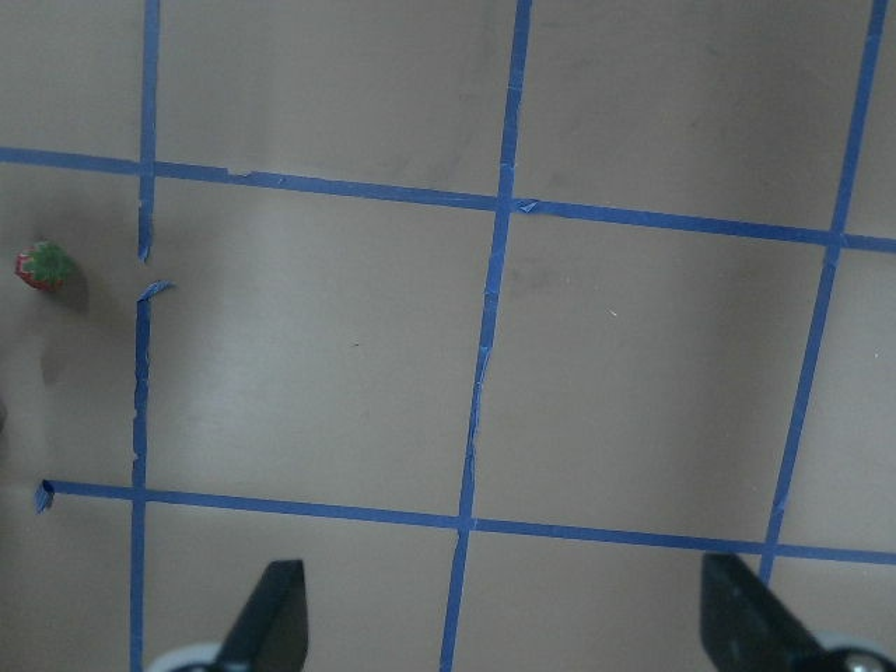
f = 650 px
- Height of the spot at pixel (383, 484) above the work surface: 0.0 cm
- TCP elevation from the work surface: 30.9 cm
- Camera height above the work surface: 45.5 cm
